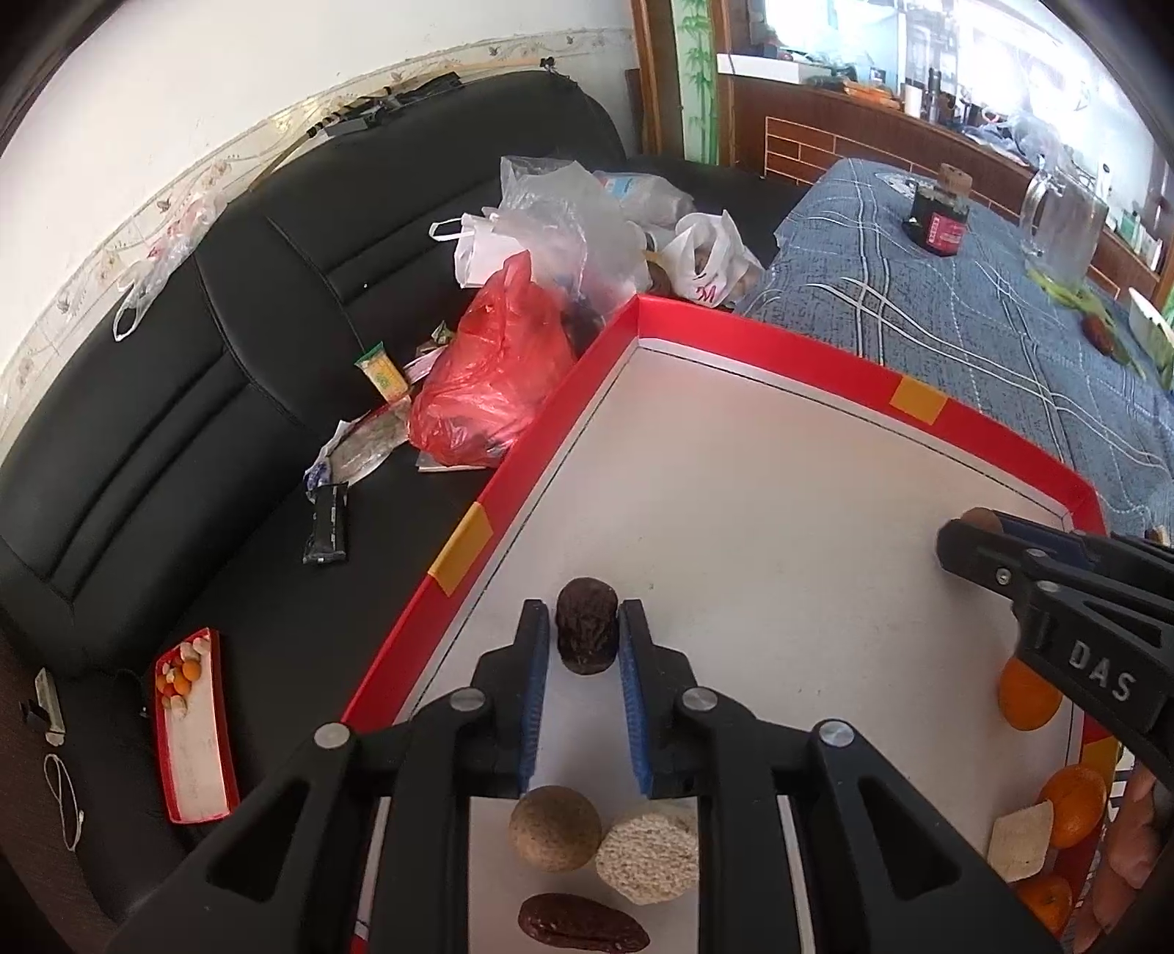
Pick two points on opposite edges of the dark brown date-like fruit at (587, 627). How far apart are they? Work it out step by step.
Physical span ~ 2.7 cm
Edges: (587, 577), (587, 674)
Span in the image = 674 - 577 = 97 px
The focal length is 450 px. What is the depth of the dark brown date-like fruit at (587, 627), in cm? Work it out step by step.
Depth = focal length * physical span / span in the image = 450 * 2.7 / 97 = 12.5 cm
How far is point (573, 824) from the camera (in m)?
0.08
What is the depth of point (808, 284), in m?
0.23
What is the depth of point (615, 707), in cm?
11.4
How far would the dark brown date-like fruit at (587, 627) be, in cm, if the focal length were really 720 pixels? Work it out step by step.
Depth = focal length * physical span / span in the image = 720 * 2.7 / 97 = 20.0 cm
